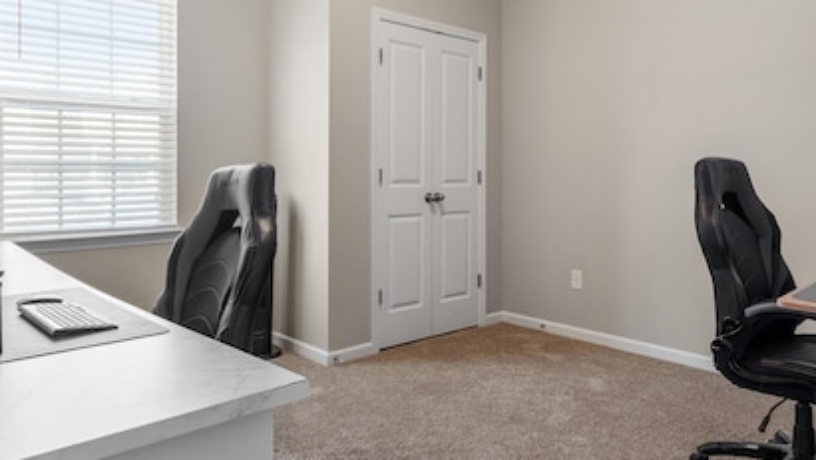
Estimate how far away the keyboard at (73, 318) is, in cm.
145.1
